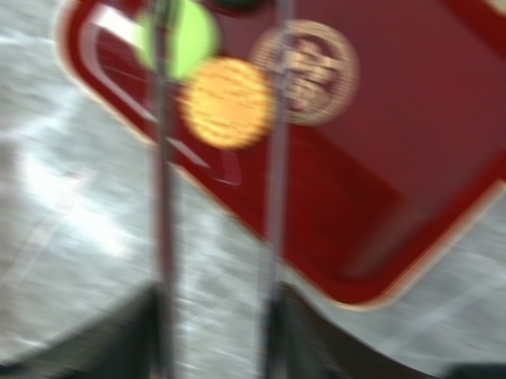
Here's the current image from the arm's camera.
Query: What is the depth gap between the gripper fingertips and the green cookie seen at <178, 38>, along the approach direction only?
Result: about 15.2 cm
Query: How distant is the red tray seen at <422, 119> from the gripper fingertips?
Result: about 16.4 cm
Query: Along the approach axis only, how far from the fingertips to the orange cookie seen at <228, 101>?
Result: about 12.6 cm
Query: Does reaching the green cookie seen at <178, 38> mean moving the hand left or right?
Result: left
